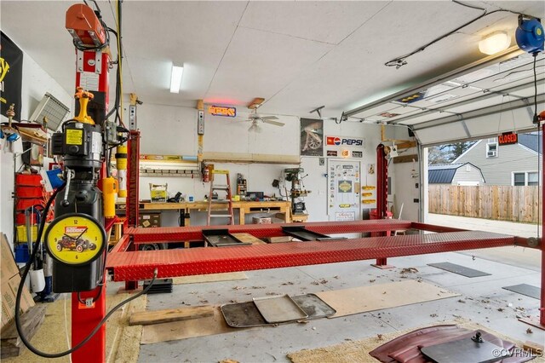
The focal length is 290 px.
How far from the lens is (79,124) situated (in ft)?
4.30

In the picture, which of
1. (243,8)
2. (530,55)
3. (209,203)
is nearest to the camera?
(243,8)

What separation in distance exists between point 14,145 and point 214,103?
151 inches

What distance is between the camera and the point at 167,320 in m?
2.81

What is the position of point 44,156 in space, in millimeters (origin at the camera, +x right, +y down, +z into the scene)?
(-3185, -351, 4070)

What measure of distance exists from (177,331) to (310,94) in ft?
15.4

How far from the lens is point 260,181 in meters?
7.27

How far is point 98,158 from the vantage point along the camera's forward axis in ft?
4.53

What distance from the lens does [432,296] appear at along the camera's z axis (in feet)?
11.6

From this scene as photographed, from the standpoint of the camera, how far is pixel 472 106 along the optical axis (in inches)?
227

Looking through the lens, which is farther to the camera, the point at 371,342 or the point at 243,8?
the point at 243,8

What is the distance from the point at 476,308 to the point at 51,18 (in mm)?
5541

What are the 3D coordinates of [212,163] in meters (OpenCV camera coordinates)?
(-1.42, -0.43, 6.87)

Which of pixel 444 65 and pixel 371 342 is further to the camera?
pixel 444 65

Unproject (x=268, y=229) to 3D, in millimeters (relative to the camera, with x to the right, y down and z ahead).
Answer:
(-42, 529, 3199)

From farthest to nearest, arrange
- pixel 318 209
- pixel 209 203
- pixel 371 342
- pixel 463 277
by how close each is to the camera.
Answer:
pixel 318 209 → pixel 209 203 → pixel 463 277 → pixel 371 342

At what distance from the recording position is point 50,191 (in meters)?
4.18

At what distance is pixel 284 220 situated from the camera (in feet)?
21.9

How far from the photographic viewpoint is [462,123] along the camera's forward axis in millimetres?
6391

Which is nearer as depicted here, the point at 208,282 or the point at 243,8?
the point at 243,8

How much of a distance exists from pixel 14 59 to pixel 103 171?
321cm

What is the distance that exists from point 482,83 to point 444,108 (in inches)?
58.1

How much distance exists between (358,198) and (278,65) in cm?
501
